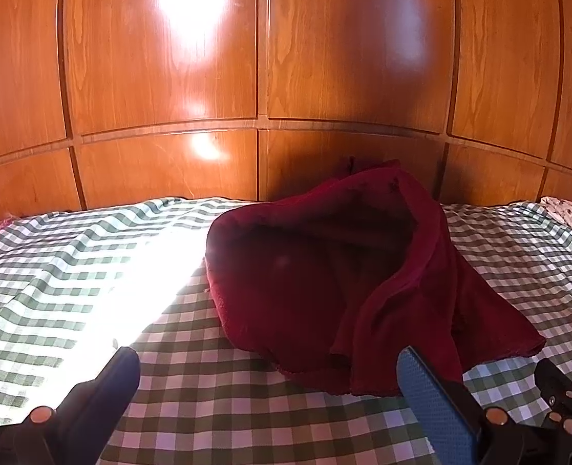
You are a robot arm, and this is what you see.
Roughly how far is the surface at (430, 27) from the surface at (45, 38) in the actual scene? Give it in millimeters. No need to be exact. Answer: 762 millimeters.
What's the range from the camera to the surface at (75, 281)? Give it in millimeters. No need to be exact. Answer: 343 millimeters.
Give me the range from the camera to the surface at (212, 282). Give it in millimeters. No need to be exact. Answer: 324 millimeters.
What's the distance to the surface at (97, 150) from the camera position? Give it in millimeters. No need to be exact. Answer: 550 millimeters.
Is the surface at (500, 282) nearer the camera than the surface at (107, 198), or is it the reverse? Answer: The surface at (500, 282).
